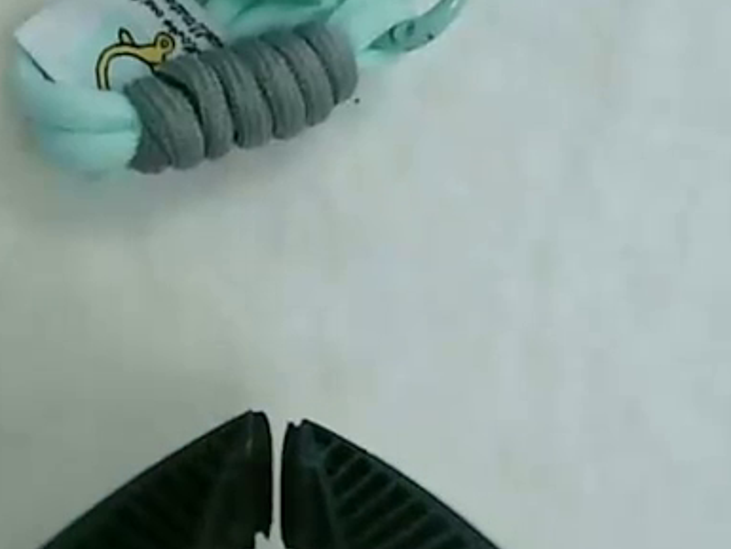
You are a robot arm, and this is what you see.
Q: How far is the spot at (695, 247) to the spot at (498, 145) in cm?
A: 5.2
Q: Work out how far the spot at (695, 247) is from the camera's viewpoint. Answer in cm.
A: 20.5
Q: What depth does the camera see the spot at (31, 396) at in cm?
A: 16.9
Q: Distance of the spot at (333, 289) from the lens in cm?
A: 18.9
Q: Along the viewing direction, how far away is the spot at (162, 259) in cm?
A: 18.2
